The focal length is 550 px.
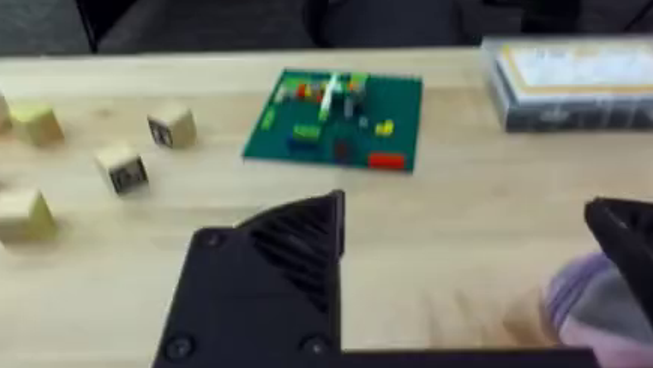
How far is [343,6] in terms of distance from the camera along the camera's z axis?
1.743 metres

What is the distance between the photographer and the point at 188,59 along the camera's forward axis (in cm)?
67.2

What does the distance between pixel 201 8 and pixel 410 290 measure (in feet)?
8.914

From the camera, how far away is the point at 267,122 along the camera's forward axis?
1.837ft

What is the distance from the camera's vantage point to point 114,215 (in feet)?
1.564

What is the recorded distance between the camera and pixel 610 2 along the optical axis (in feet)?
8.608

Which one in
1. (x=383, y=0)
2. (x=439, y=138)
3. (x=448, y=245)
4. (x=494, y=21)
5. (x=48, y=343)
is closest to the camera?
(x=48, y=343)

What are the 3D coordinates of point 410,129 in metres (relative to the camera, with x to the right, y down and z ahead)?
(0.084, -0.054, 0.542)

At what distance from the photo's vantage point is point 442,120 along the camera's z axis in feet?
1.825

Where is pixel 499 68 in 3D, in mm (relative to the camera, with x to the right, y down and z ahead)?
(180, -121, 558)

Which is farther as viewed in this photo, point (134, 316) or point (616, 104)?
point (616, 104)

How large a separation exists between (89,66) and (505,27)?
199.7 centimetres

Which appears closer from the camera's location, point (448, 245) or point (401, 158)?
point (448, 245)

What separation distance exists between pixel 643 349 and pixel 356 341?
17.8 cm

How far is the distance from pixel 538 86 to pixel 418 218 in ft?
0.643

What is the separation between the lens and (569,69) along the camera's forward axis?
547 millimetres

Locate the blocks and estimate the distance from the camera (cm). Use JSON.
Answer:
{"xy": [23, 214], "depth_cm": 44.2}

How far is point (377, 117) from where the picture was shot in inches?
21.92
